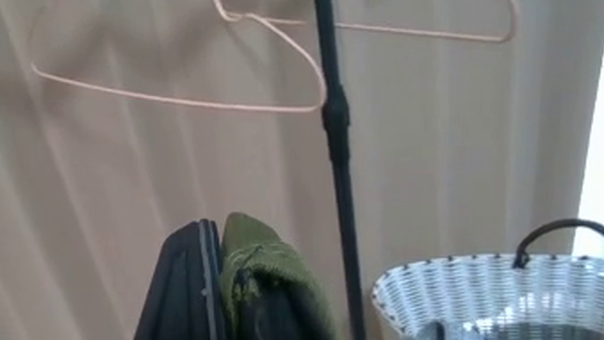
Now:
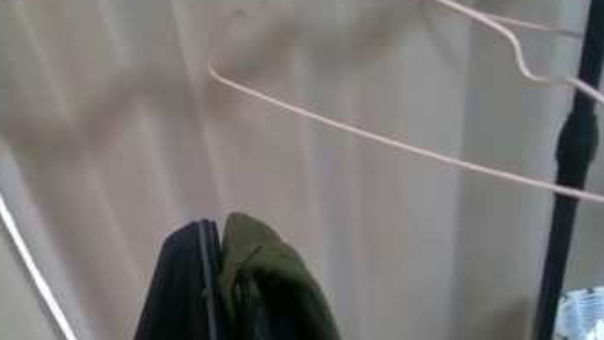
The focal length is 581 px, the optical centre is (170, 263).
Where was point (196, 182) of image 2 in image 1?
[35, 173]
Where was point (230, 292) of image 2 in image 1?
on the gripper
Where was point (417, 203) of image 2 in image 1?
[251, 198]
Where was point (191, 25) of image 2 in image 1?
[13, 29]
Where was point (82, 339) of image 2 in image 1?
out of view
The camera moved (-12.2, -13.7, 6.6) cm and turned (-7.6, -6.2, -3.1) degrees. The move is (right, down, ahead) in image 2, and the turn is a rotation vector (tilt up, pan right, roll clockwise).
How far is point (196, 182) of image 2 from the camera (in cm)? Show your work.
Match in image 1: (35, 173)
Lens distortion: small
With the camera's turn undone = (35, 173) rotated by (7.6, 6.2, 3.1) degrees = (104, 89)
Disparity in y = 89 - 182 = -93 px
Pixels from centre = 89 - 263 = -174 px
Depth = (focal length · move down - pixels from centre · move ahead) / disparity = (581 · (-13.7) - (-174) · 6.6) / (-93) = (-7959.7 - (-1148.4)) / (-93) = -6811.3 / (-93) = 73.2 cm
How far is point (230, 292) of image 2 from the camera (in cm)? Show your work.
Match in image 1: it moves with the camera, so can't triangulate
Depth by eye ≈ 10.1 cm
